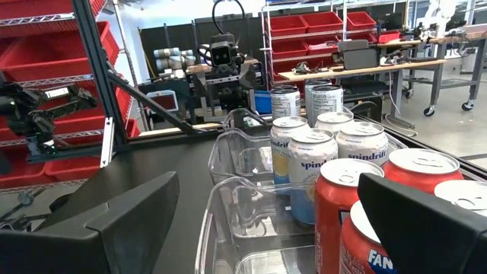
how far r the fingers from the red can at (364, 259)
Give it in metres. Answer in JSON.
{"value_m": 0.090}

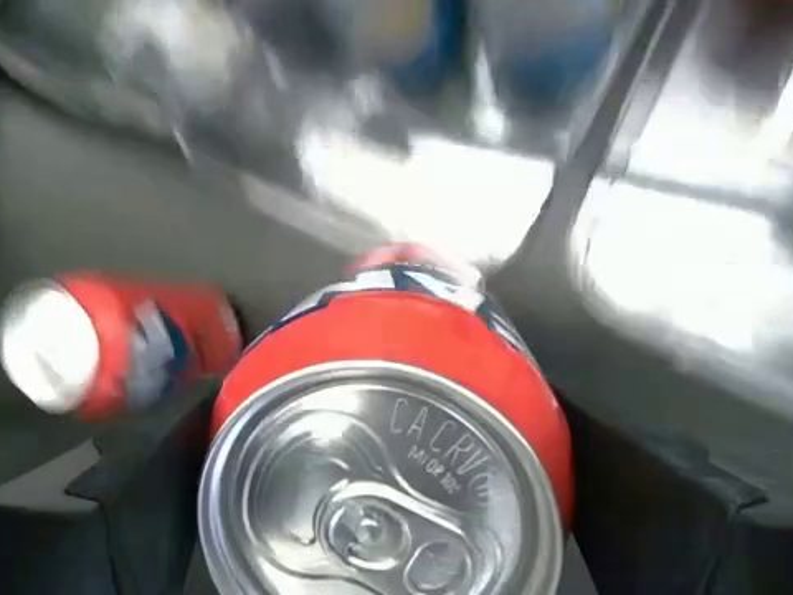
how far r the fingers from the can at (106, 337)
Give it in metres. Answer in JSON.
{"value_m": 0.173}

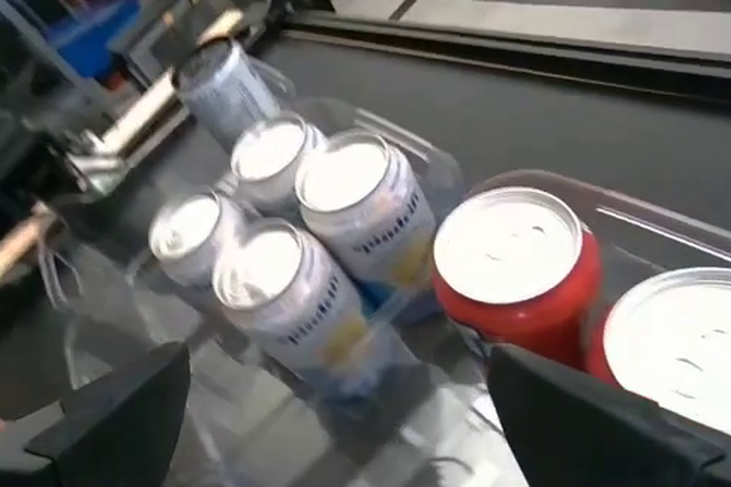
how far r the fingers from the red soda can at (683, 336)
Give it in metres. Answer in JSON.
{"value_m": 0.114}

